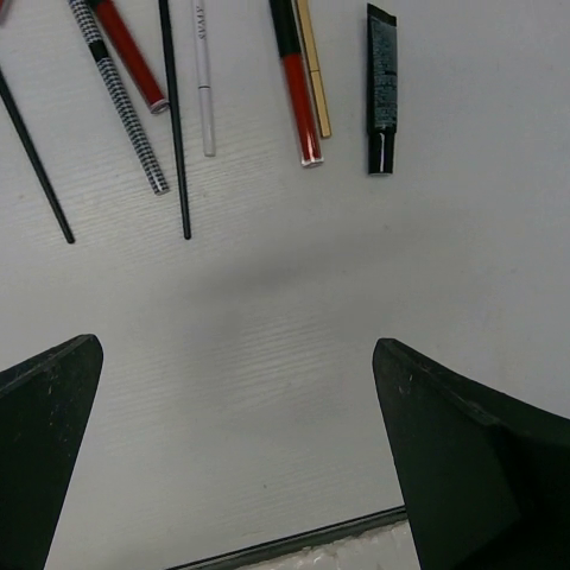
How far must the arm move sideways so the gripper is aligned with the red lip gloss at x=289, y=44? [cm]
right: 2.5
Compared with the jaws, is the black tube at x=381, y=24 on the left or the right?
right
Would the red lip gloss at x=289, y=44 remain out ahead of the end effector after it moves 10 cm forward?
yes
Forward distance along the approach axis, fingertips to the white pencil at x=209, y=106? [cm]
18.4
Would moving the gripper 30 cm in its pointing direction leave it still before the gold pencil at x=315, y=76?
no
